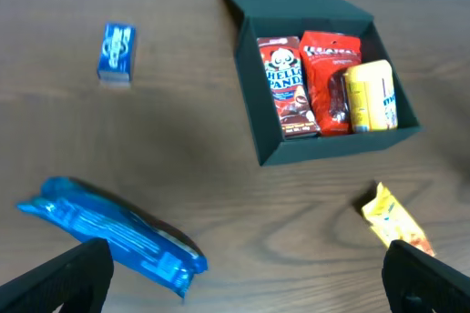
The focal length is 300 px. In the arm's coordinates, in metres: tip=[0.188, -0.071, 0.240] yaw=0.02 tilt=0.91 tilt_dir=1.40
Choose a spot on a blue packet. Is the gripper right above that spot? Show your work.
Blue packet: pixel (147, 249)
Going straight down, the gripper lands at: (191, 274)
Gap right in the image ≈ -0.043 m
Gap up in the image ≈ 0.021 m
Image right, in the arm's axes = (cos(yaw), sin(yaw)) = (cos(0.02), sin(0.02)) = (1.000, 0.020)
Image up, in the arm's axes = (-sin(yaw), cos(yaw)) = (-0.020, 1.000)
Move = gap right · image right + gap up · image up = -0.043 · (1.000, 0.020) + 0.021 · (-0.020, 1.000) = (-0.043, 0.020) m
Target = tip + move = (0.188, -0.071) + (-0.043, 0.020) = (0.145, -0.051) m
Distance to move = √((-0.043)² + 0.020²) = 0.047 m
Lined up (within 0.02 m)? 0.047 ≥ 0.02, so no
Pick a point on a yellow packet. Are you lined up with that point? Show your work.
Yellow packet: pixel (393, 226)
Going straight down, the gripper lands at: (191, 274)
Gap right in the image ≈ 0.249 m
Gap up in the image ≈ 0.060 m
Image right, in the arm's axes = (cos(yaw), sin(yaw)) = (cos(0.02), sin(0.02)) = (1.000, 0.020)
Image up, in the arm's axes = (-sin(yaw), cos(yaw)) = (-0.020, 1.000)
Move = gap right · image right + gap up · image up = 0.249 · (1.000, 0.020) + 0.060 · (-0.020, 1.000) = (0.248, 0.065) m
Target = tip + move = (0.188, -0.071) + (0.248, 0.065) = (0.436, -0.006) m
Distance to move = √(0.248² + 0.065²) = 0.256 m
Lined up (within 0.02 m)? 0.256 ≥ 0.02, so no
